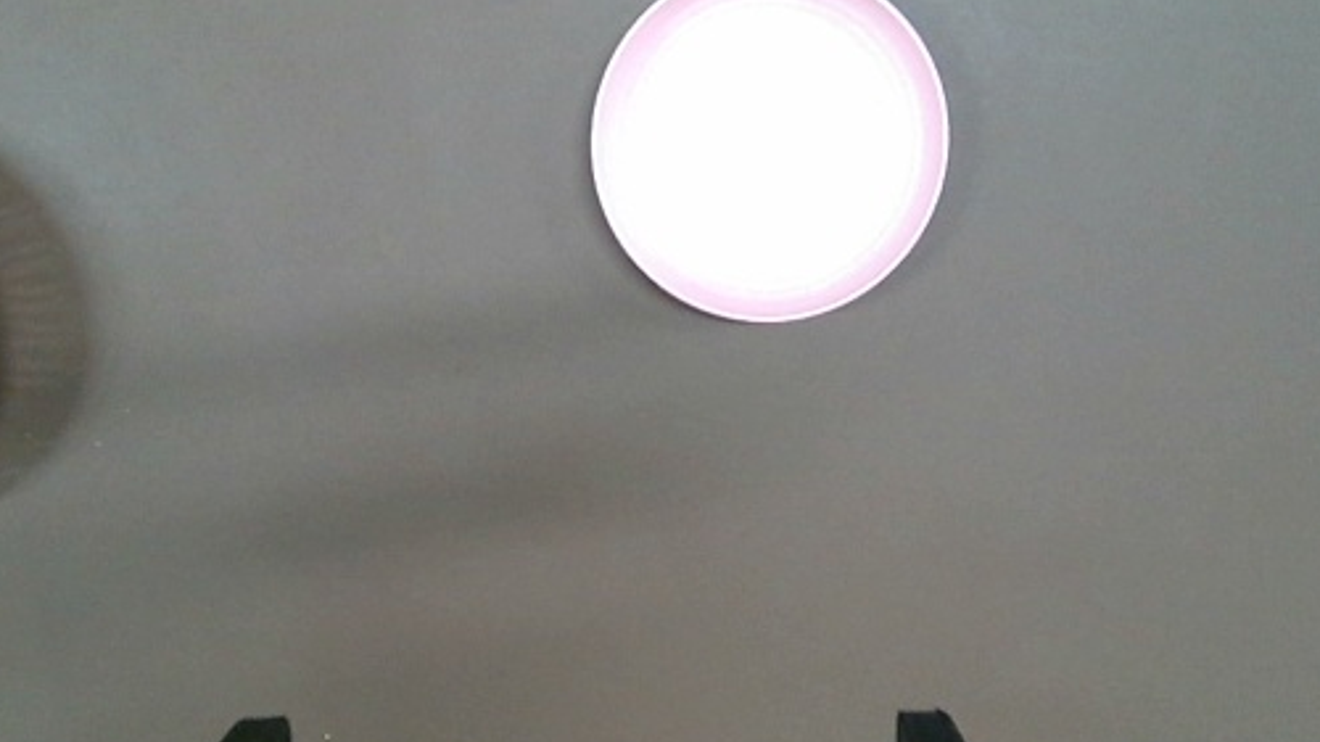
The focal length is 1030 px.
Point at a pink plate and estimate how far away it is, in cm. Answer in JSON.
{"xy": [766, 138], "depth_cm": 57.5}
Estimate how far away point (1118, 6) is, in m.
0.564
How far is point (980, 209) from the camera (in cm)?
58.9
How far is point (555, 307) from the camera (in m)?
0.607
